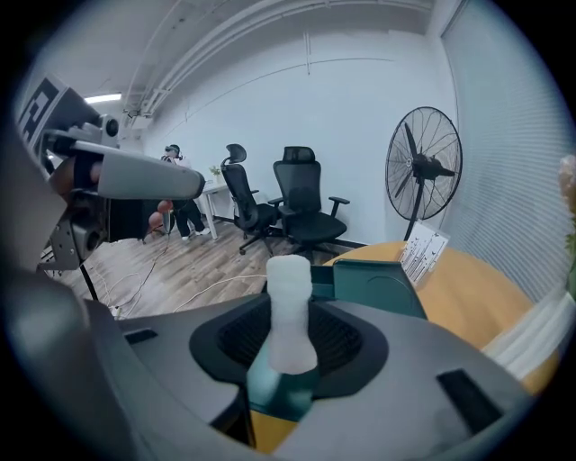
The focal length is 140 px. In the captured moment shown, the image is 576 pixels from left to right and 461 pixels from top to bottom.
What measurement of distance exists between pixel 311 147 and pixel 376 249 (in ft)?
4.77

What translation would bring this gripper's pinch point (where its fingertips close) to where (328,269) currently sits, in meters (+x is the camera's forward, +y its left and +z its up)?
(0.170, -0.093, -0.036)

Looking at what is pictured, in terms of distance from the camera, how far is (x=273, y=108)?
1.39 m

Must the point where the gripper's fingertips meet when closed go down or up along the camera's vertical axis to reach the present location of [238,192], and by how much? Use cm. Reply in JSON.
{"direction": "up", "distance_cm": 43.2}

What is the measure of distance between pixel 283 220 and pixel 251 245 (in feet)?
2.94

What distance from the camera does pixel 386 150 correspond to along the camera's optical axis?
110.8 centimetres

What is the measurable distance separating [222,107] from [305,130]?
4.985 ft

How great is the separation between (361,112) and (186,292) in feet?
8.50

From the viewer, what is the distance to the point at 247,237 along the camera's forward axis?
2.11 metres

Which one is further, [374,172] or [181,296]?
[374,172]

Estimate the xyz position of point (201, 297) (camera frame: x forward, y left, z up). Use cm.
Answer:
(110.4, 83.9, -67.5)

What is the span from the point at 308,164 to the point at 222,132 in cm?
161.4

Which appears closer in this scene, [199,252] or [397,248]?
[397,248]

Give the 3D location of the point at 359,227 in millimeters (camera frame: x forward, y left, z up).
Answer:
(1600, -911, 10)

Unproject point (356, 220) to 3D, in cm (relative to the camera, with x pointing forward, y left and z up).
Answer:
(157.8, -86.1, 9.9)

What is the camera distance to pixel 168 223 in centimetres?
168.9

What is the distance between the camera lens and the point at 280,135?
1522 mm

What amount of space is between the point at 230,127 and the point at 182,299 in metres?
2.39

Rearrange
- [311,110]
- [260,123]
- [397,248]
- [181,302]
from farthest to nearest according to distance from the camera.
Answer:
[260,123] > [311,110] > [181,302] > [397,248]

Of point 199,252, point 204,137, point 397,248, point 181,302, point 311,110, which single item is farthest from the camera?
point 204,137

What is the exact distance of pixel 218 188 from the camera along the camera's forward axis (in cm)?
189.7

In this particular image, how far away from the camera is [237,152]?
1.18 metres

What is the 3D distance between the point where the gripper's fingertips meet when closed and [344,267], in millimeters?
187

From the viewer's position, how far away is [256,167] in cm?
186.9

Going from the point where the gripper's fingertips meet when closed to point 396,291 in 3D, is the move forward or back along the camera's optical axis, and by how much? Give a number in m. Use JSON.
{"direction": "forward", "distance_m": 0.080}

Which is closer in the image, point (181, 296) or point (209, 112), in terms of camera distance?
point (181, 296)

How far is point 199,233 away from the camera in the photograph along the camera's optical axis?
2234 millimetres
